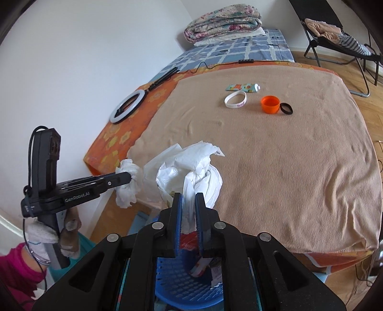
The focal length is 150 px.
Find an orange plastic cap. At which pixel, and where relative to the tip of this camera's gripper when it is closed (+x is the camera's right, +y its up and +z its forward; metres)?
(270, 104), offset (0.188, 0.162, 0.155)

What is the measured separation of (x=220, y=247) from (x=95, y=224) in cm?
103.8

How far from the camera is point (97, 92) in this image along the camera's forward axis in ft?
2.278

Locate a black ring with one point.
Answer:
(286, 109)

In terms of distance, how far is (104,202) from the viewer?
83.3 cm

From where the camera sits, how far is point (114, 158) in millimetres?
483

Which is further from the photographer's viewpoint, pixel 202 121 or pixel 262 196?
pixel 202 121

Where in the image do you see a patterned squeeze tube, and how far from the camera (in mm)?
(243, 87), 363 mm

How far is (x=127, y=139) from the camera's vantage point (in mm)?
511

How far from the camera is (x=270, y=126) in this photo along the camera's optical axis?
26.3cm

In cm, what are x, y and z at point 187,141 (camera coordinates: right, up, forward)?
(-0.2, 4.0, 34.0)

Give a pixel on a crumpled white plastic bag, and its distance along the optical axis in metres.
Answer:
(192,162), 0.131 metres

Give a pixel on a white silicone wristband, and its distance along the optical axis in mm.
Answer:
[236,99], 355 mm

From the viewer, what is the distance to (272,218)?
0.180m

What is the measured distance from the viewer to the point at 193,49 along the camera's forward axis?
43.27 inches

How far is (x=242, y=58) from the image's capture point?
0.581 metres

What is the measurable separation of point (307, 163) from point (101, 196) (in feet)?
3.371

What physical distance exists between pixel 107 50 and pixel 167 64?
1.863ft

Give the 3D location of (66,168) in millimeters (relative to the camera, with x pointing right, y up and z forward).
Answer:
(-693, -53, 617)

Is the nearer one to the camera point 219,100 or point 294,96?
point 294,96

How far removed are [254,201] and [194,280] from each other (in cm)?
34.8

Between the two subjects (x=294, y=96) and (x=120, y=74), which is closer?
(x=294, y=96)
